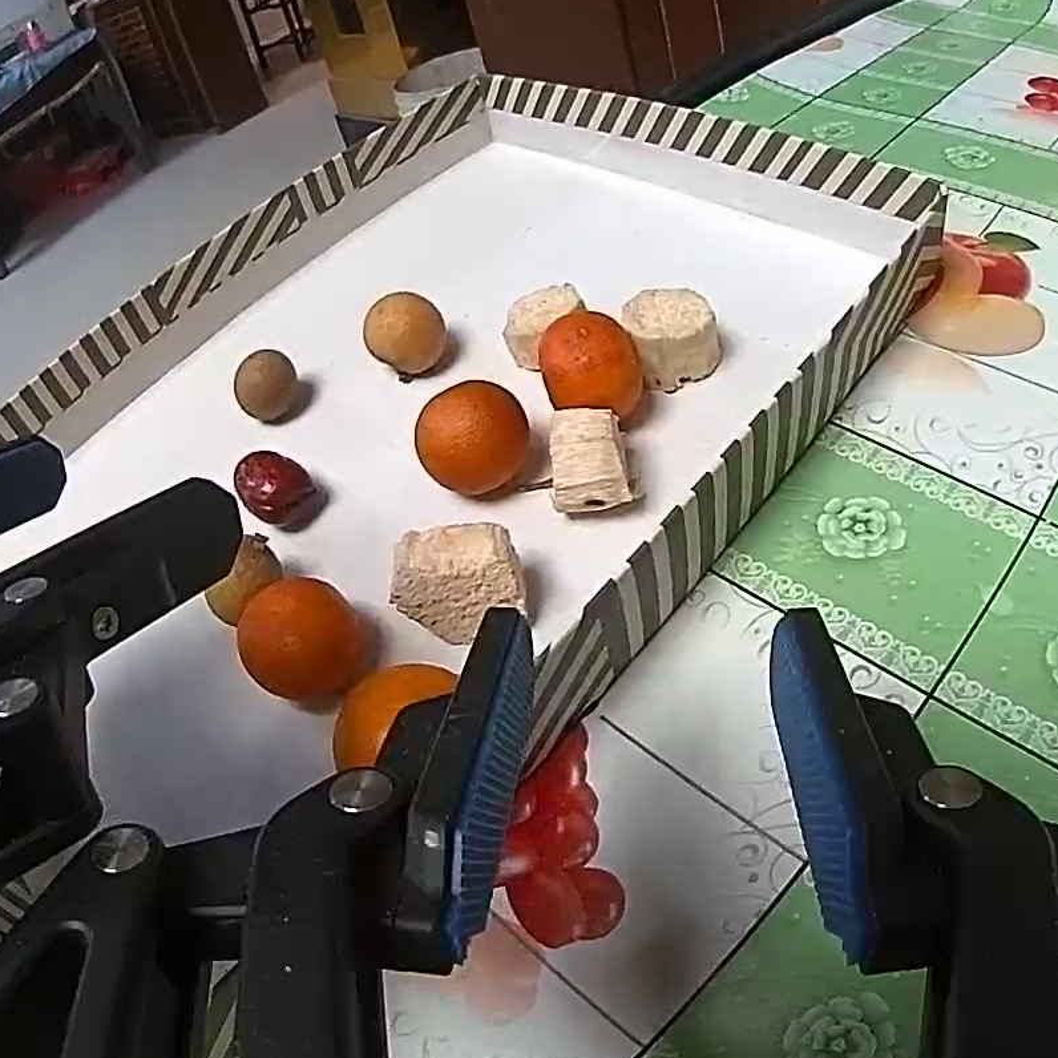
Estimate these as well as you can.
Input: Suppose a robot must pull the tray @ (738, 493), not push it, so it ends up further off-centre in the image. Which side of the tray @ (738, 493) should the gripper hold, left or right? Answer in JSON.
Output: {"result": "right"}
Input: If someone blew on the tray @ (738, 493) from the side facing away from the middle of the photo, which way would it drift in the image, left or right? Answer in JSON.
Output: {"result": "left"}
